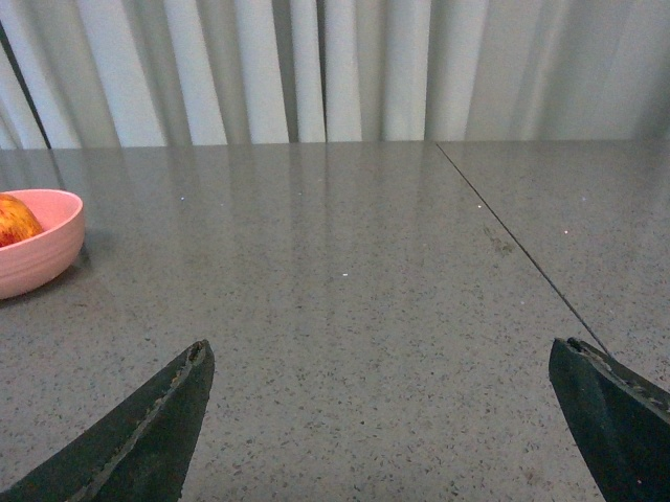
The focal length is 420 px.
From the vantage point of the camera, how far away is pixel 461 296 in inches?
12.94

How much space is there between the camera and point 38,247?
29.8 cm

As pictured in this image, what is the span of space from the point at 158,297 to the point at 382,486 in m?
0.224

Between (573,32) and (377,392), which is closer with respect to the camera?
(377,392)

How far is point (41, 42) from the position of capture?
0.636m

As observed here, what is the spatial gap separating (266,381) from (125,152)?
56.9cm

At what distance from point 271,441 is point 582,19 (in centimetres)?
77.3

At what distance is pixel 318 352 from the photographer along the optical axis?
274 millimetres

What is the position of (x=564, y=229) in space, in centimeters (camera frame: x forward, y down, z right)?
(43.1, -2.8, 23.8)

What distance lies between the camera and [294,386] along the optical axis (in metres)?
0.250

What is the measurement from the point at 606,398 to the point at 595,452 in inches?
0.52

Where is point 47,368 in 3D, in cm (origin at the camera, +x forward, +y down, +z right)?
(26.3, 7.2, -18.3)

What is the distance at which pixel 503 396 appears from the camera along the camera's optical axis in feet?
0.792

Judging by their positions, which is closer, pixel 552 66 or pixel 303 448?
pixel 303 448

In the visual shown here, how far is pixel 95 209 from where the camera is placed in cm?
48.1

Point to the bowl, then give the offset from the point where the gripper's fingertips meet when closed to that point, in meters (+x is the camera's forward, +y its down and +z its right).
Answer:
(37, 252), offset (0.199, -0.025, -0.224)

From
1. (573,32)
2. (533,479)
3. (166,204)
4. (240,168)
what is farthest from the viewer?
(573,32)

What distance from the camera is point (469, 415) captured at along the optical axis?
0.755ft
